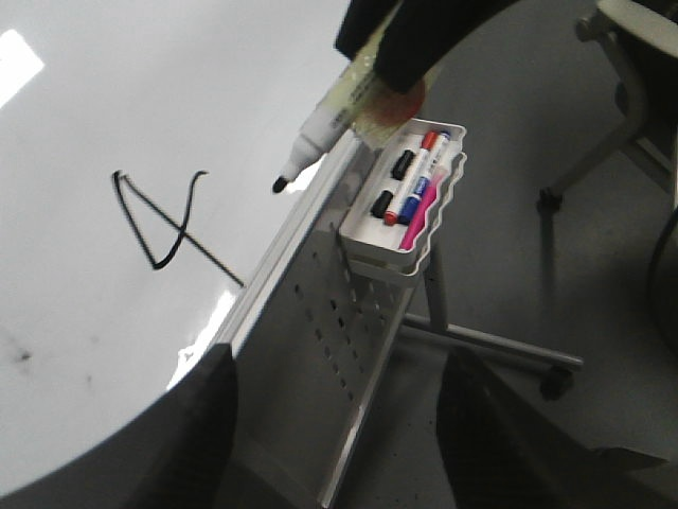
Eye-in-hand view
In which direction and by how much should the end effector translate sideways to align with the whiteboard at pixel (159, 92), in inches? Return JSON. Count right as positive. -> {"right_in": -4.7}
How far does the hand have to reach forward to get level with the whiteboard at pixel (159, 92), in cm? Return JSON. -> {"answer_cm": 27.7}
